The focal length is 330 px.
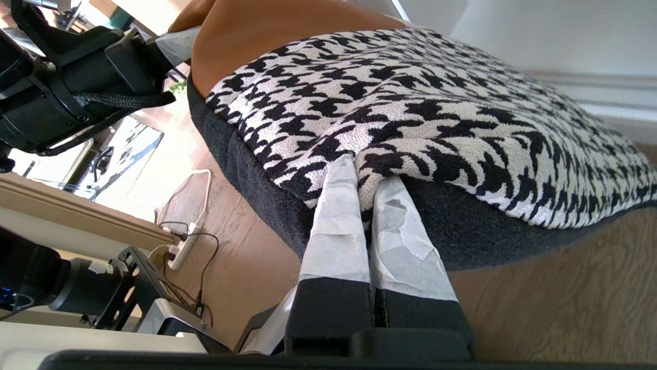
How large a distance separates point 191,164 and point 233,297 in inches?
46.30

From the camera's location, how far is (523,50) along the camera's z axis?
839 millimetres

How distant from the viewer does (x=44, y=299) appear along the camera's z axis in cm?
54.0

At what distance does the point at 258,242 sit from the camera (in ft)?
4.82

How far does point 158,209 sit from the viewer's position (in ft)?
7.72

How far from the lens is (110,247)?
1.75 meters

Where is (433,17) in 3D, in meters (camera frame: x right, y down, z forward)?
(0.282, -0.469, 0.910)

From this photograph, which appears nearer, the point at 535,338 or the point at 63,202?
the point at 535,338

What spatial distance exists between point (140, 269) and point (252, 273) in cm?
78.5

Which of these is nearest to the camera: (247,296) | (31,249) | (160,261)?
(31,249)

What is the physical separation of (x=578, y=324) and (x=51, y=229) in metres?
2.06

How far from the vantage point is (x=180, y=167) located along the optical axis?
2.38m

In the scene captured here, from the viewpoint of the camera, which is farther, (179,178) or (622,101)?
(179,178)

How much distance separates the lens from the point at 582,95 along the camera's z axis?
2.339 ft

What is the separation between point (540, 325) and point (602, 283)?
14.5cm

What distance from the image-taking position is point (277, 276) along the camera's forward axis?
4.270ft

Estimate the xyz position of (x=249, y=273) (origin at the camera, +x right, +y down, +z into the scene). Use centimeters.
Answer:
(-35.3, 37.0, 142.7)

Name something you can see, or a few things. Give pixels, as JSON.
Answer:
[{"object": "black underside", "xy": [461, 226]}]
